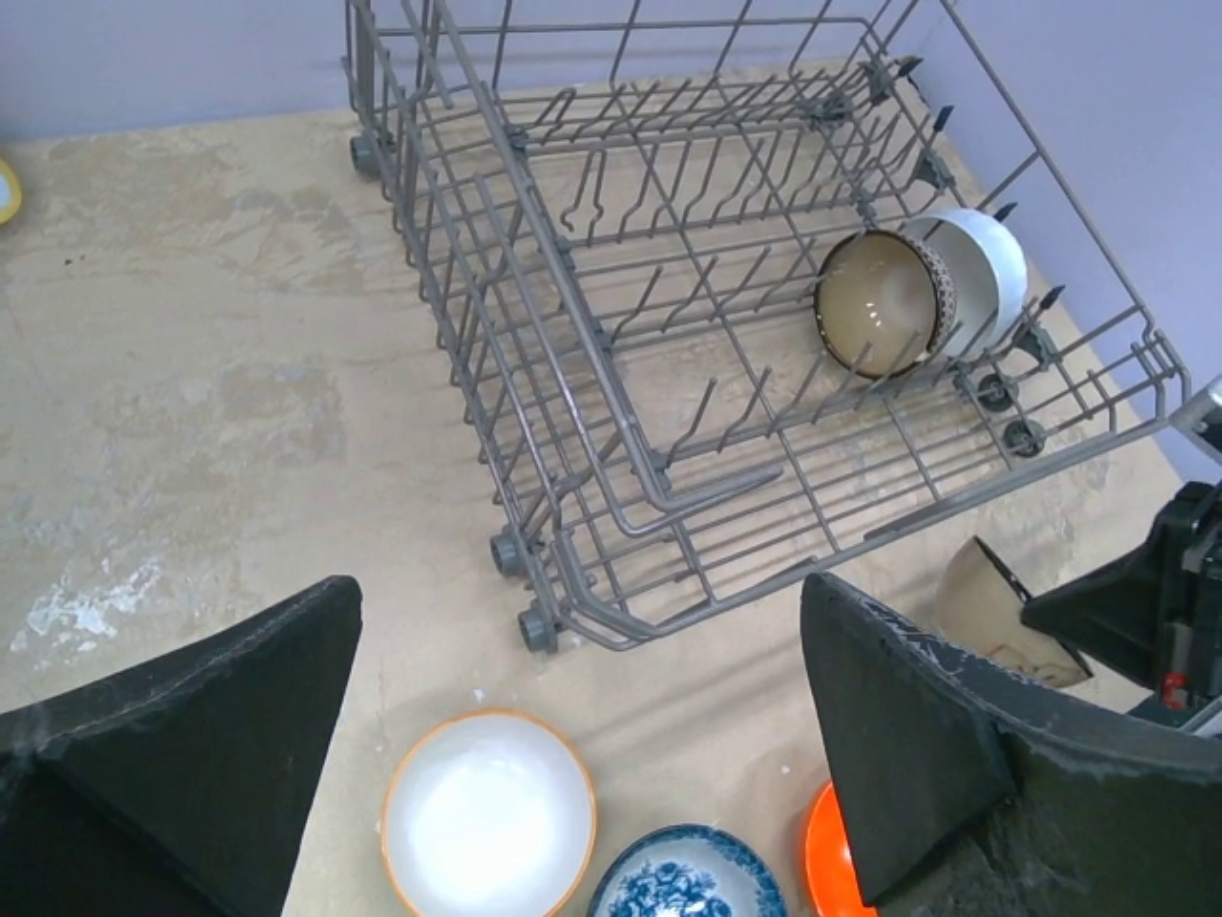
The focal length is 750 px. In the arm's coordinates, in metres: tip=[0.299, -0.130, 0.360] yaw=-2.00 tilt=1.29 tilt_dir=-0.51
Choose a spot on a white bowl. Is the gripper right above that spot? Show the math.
White bowl: at (489, 820)
Where the gripper would land: (452, 739)
Error right in the image ≈ 0.026 m
Error up in the image ≈ -0.040 m
Image right, in the arm's axes = (cos(yaw), sin(yaw)) = (cos(-2.00), sin(-2.00)) = (-0.416, -0.909)
Image up, in the arm's axes = (-sin(yaw), cos(yaw)) = (0.909, -0.416)
Move = error right × image right + error up × image up = 0.026 × (-0.416, -0.909) + (-0.040) × (0.909, -0.416) = (-0.047, -0.007) m
Target = tip + move = (0.299, -0.130) + (-0.047, -0.007) = (0.252, -0.137) m
Length of the move = √((-0.047)² + (-0.007)²) = 0.048 m
Lined up (within 0.02 m)? 0.048 ≥ 0.02, so no
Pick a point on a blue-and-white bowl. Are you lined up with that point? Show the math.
Blue-and-white bowl: at (684, 870)
Where the gripper would land: (452, 739)
Error right in the image ≈ 0.144 m
Error up in the image ≈ -0.067 m
Image right, in the arm's axes = (cos(yaw), sin(yaw)) = (cos(-2.00), sin(-2.00)) = (-0.416, -0.909)
Image up, in the arm's axes = (-sin(yaw), cos(yaw)) = (0.909, -0.416)
Move = error right × image right + error up × image up = 0.144 × (-0.416, -0.909) + (-0.067) × (0.909, -0.416) = (-0.121, -0.103) m
Target = tip + move = (0.299, -0.130) + (-0.121, -0.103) = (0.178, -0.233) m
Length of the move = √((-0.121)² + (-0.103)²) = 0.159 m
Lined up (within 0.02 m)? 0.159 ≥ 0.02, so no
